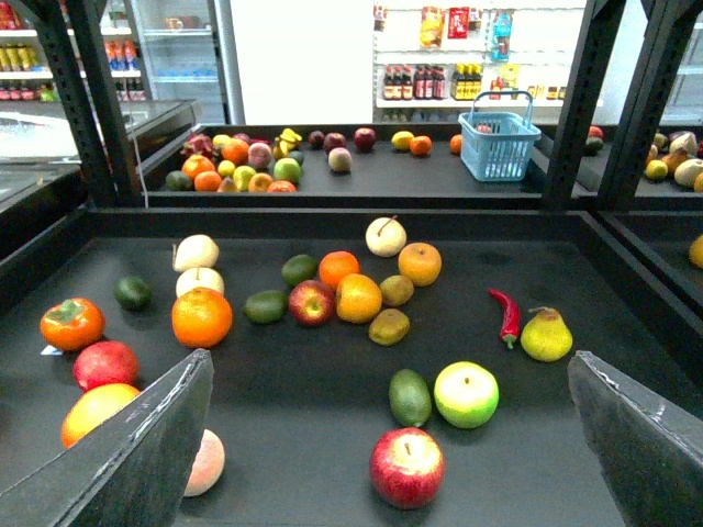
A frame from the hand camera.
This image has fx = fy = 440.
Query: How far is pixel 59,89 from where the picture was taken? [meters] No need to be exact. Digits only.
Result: 0.90
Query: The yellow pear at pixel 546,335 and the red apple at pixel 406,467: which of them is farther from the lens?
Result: yellow pear
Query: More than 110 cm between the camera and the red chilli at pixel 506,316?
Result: no
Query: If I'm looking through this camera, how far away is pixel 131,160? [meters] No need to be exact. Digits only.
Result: 1.06
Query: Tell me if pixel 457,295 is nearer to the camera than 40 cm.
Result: no
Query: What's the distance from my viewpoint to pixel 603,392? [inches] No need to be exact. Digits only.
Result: 3
